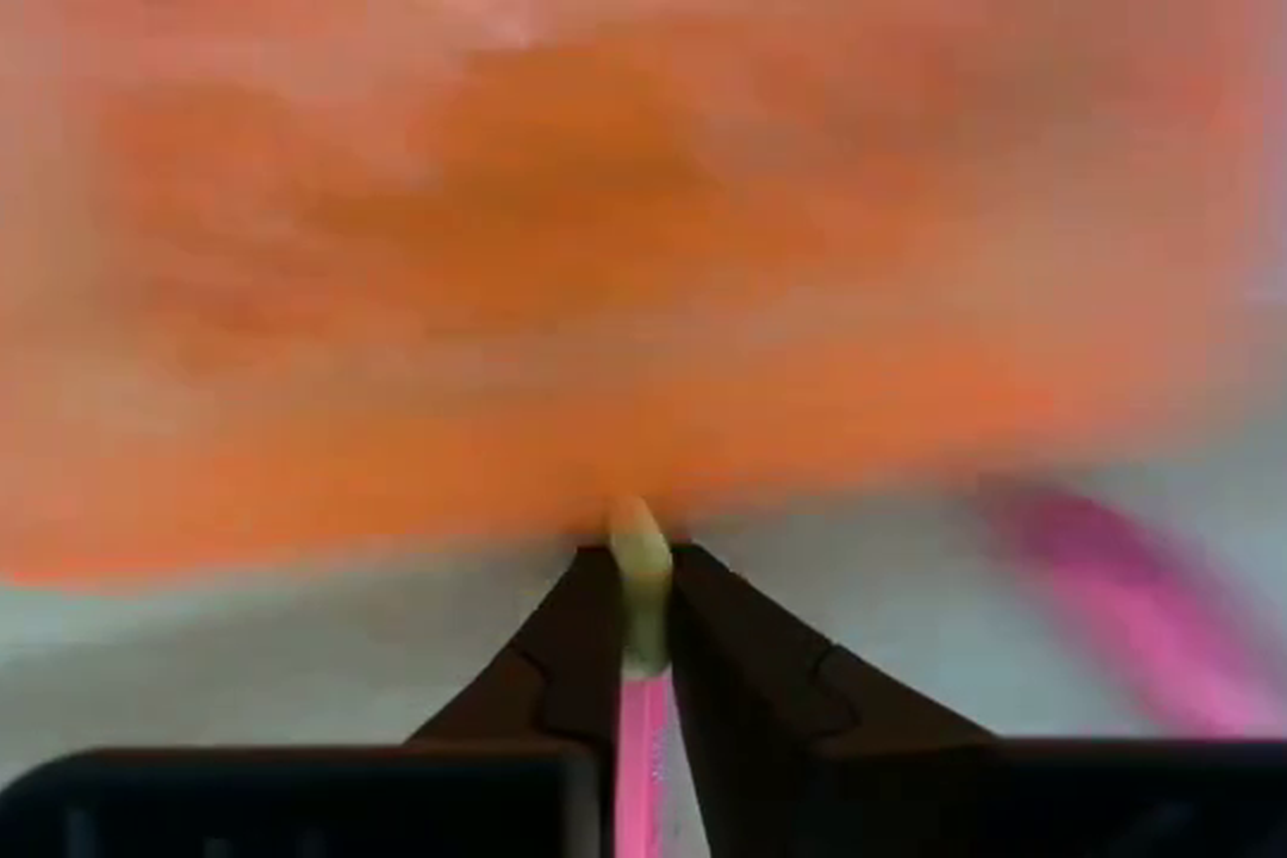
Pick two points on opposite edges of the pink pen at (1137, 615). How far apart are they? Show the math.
Real size ≈ 1.8 cm
Endpoints: (1097, 656), (1190, 561)
Size in pixels = sqrt((1190 - 1097)^2 + (656 - 561)^2) = 133 px
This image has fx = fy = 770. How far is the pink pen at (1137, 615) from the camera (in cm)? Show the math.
Depth = focal length * real size / size in pixels = 770 * 1.8 / 133 = 10.4 cm
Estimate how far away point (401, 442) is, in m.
0.10
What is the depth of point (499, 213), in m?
0.09
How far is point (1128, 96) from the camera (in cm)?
8.6
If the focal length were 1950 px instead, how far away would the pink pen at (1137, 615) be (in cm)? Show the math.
Depth = focal length * real size / size in pixels = 1950 * 1.8 / 133 = 26.4 cm
